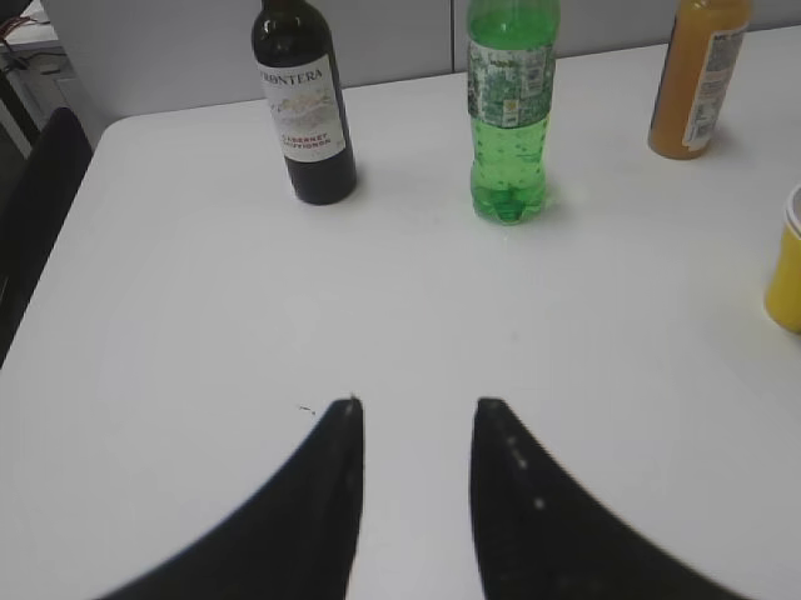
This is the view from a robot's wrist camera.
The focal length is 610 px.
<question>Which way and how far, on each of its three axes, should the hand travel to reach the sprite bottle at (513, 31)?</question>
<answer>Right: 7 centimeters, up: 8 centimeters, forward: 34 centimeters.</answer>
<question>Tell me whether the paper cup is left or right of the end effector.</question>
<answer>Right.</answer>
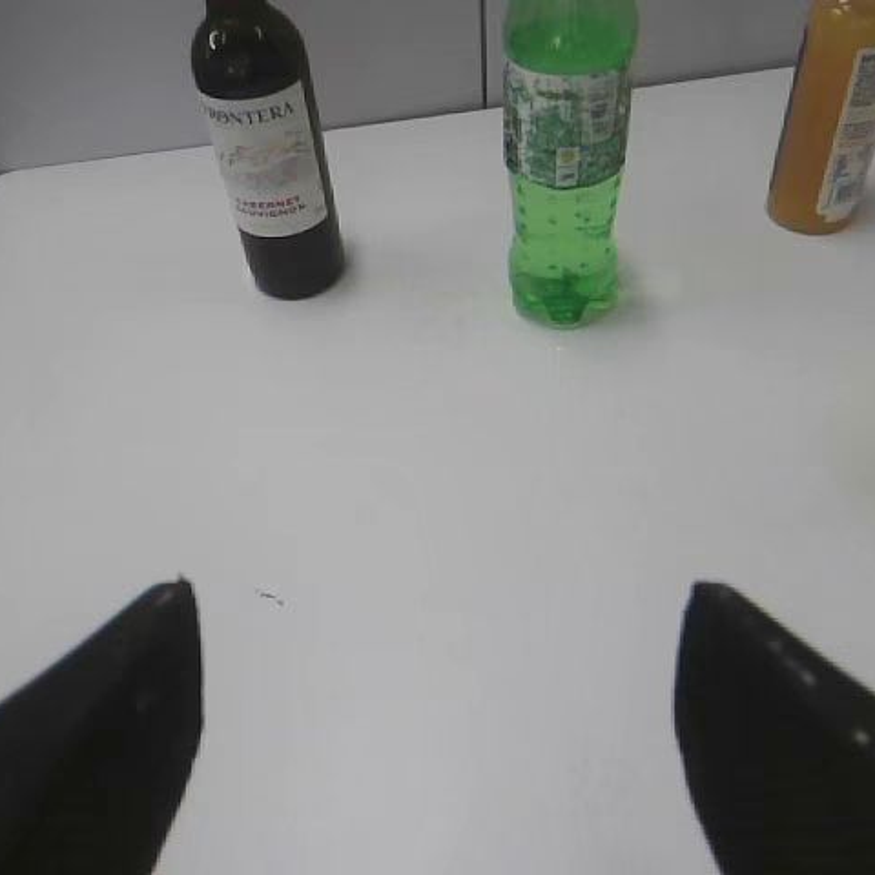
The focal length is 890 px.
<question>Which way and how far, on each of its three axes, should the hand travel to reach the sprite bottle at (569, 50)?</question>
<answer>Right: 6 centimeters, up: 8 centimeters, forward: 34 centimeters.</answer>
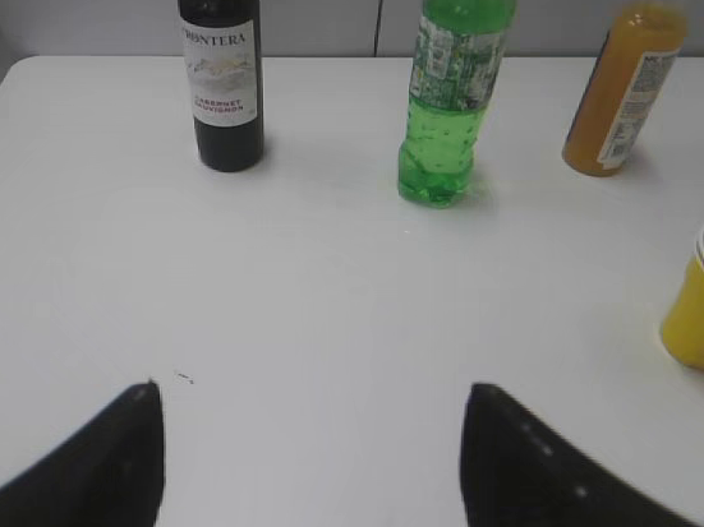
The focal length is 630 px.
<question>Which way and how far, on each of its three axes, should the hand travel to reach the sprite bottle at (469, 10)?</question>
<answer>Right: 10 centimeters, up: 8 centimeters, forward: 33 centimeters.</answer>
